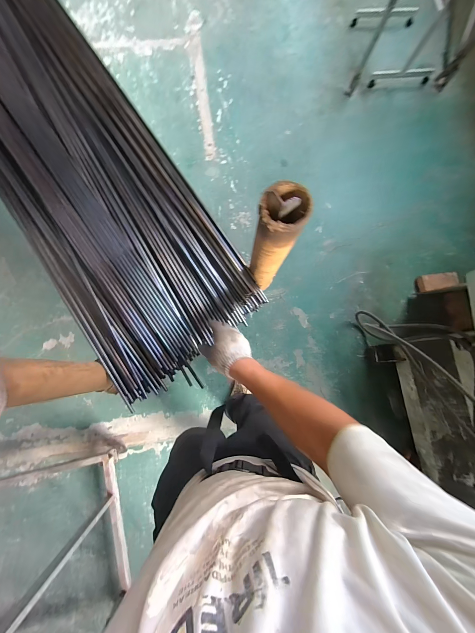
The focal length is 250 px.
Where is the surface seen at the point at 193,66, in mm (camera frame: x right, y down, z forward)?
(-310, -1764, 1736)

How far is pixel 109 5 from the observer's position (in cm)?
177.1

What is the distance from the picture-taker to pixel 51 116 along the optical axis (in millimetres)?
812

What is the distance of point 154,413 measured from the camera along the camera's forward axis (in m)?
1.348

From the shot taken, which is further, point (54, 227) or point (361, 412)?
point (361, 412)

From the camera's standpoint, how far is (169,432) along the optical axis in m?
1.345

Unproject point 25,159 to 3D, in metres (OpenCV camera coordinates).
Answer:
(-0.663, -0.492, 0.772)

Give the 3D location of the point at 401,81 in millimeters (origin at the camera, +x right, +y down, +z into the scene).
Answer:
(1210, -1732, 1814)

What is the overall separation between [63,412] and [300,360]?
131.5 cm

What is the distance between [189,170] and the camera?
158.4cm

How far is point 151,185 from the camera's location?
31.46 inches

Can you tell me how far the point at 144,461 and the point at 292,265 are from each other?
1386 mm

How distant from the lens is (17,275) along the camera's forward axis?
1.408 meters

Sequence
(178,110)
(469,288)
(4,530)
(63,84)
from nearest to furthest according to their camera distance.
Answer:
(63,84)
(469,288)
(4,530)
(178,110)

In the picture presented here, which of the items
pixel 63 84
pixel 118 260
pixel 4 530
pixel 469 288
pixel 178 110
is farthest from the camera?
pixel 178 110

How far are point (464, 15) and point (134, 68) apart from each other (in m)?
2.140

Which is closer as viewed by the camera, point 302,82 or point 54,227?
point 54,227

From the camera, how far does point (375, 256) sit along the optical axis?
64.16 inches

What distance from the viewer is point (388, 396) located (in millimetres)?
1424

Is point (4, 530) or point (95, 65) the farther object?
point (4, 530)

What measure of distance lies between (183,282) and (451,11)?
252.2 centimetres

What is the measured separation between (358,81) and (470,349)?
1.908 m

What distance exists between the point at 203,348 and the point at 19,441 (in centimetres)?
138.0
